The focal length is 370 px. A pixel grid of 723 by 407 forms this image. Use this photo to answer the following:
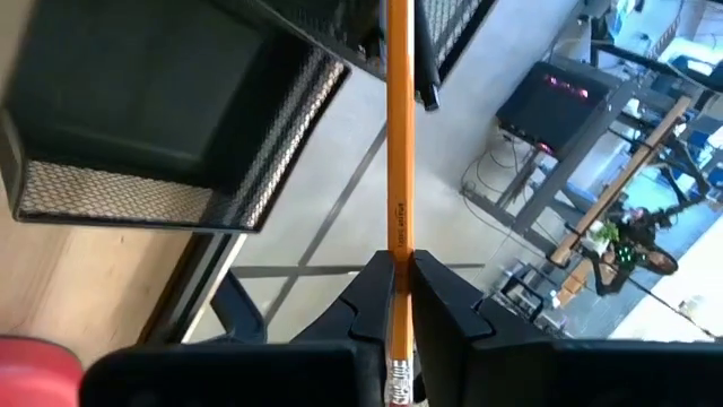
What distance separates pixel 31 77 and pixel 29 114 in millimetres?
15

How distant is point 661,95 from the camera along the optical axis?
8.615ft

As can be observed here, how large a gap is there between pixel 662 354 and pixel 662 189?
12.169 feet

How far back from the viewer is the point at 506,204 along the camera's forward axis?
119.05 inches

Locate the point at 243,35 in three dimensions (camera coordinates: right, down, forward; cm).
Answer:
(-6.3, -8.5, 18.4)

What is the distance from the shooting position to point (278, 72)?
209 millimetres

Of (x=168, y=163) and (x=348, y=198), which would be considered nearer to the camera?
(x=168, y=163)

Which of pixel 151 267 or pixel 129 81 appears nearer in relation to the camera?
pixel 129 81

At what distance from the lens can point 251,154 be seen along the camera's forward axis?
0.703ft

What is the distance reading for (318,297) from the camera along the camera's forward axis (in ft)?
7.699

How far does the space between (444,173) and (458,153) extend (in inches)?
6.17

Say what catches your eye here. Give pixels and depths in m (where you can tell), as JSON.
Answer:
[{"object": "wooden pencil", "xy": [398, 135]}, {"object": "dark pen", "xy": [427, 68], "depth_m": 0.137}]

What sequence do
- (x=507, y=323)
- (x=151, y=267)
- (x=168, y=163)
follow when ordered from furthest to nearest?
(x=151, y=267) > (x=168, y=163) > (x=507, y=323)

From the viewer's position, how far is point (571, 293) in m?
3.890

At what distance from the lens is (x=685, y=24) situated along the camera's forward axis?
3271 millimetres

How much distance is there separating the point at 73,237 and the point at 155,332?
99 millimetres

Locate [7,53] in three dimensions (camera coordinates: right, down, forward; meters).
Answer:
(-0.130, -0.054, 0.132)

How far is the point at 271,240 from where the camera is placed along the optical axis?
173.2 centimetres
